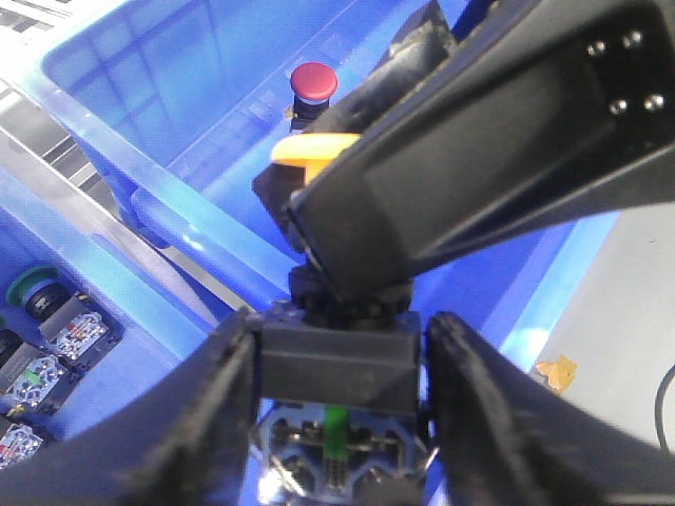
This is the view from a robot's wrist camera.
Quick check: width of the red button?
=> about 3.6 cm
